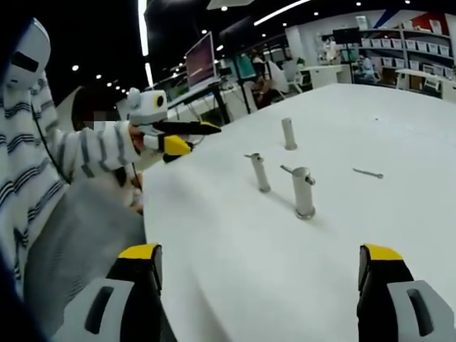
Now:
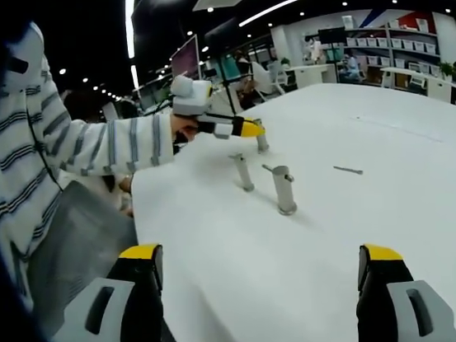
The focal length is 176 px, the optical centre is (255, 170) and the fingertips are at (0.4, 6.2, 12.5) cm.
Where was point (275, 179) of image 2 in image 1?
[294, 181]
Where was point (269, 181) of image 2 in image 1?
[287, 183]
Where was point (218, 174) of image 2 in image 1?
[234, 173]
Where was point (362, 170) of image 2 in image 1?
[382, 174]
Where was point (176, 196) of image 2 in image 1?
[188, 195]
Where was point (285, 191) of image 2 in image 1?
[305, 194]
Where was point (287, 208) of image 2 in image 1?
[305, 212]
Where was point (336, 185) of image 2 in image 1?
[355, 189]
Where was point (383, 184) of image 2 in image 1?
[402, 189]
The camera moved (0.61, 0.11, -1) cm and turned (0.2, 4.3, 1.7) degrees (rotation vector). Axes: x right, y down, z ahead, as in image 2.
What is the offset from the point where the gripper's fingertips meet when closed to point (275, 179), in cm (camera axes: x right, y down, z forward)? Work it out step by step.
Same point in image 1: (294, 181)
Lens distortion: small
Without the rotation = (294, 181) rotated by (-0.2, -4.3, -1.7) degrees = (281, 181)
Disparity in x = 281 − 275 = 6 px, too small to triangulate
Depth by eye ≈ 20.1 cm
Right of the camera = (x − centre x) × depth / focal length = (275 − 255) × 20.1 / 176 = 2.3 cm
Down from the camera = (y − centre y) × depth / focal length = (179 − 170) × 20.1 / 176 = 1.0 cm
From the fingertips = (right, down, depth) − fingertips = (2.3, 1.0, 20.1) − (0.4, 6.2, 12.5) = (1.9, -5.2, 7.6) cm
Would closing now pinch that exact spot? no
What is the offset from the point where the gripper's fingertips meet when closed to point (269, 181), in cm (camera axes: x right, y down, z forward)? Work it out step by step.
Same point in image 1: (287, 183)
Lens distortion: small
Without the rotation = (287, 183) rotated by (-0.2, -4.3, -1.7) degrees = (274, 183)
Disparity in x = 274 − 269 = 5 px, too small to triangulate
Depth by eye ≈ 29.1 cm
Right of the camera = (x − centre x) × depth / focal length = (269 − 255) × 29.1 / 176 = 2.3 cm
Down from the camera = (y − centre y) × depth / focal length = (181 − 170) × 29.1 / 176 = 1.8 cm
From the fingertips = (right, down, depth) − fingertips = (2.3, 1.8, 29.1) − (0.4, 6.2, 12.5) = (1.9, -4.4, 16.6) cm
Would closing now pinch that exact spot? no
